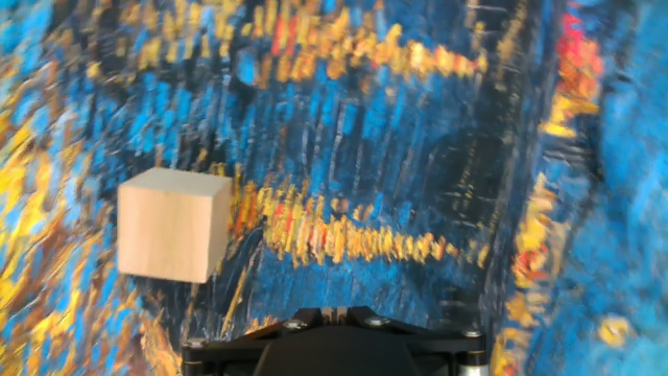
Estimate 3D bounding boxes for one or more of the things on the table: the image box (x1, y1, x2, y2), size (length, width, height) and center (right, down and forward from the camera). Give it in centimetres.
wooden cube: [118, 168, 233, 283]; [6.4, 6.2, 6.0]; [-10.8, 2.2, 33.7] cm

